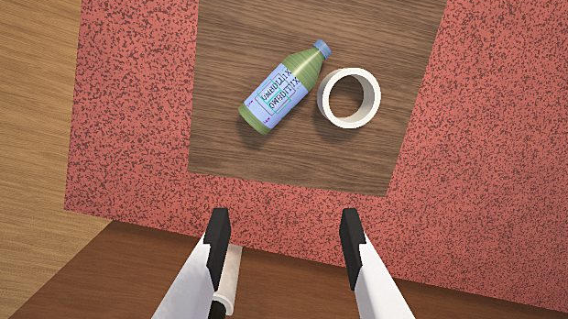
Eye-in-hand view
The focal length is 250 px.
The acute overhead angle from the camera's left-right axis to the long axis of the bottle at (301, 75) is 45 deg.
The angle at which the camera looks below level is 71 deg.
